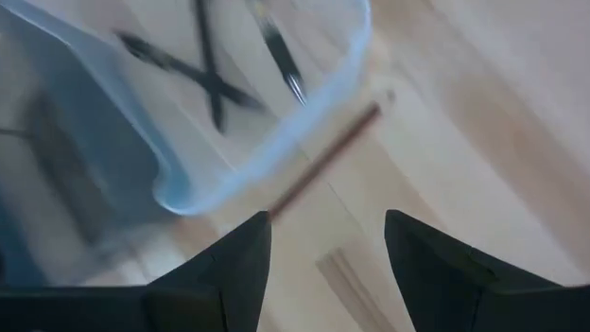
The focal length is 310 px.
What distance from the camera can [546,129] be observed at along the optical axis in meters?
0.17

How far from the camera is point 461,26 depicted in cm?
18.6

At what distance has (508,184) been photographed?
0.18m

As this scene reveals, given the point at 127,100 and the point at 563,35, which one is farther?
the point at 127,100

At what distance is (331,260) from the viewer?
0.21 m

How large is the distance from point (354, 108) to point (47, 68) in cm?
28.4

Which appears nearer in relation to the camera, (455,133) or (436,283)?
(436,283)

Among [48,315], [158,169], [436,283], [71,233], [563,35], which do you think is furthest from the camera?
[71,233]

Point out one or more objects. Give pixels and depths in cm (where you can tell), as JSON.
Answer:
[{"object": "pencil", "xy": [325, 159], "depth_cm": 21.4}, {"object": "clear tray", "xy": [278, 138]}]

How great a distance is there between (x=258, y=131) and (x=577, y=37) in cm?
19.9

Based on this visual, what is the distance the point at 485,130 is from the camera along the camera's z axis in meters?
0.18

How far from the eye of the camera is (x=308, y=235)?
21.9 cm

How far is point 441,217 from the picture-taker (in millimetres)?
193

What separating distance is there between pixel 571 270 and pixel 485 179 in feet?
0.23

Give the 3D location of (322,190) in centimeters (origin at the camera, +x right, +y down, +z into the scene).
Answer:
(2.0, 1.7, 21.5)

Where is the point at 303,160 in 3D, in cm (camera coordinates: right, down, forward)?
(0.6, -0.4, 21.8)

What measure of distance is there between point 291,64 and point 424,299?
0.585 ft

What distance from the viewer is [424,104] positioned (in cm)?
19.4
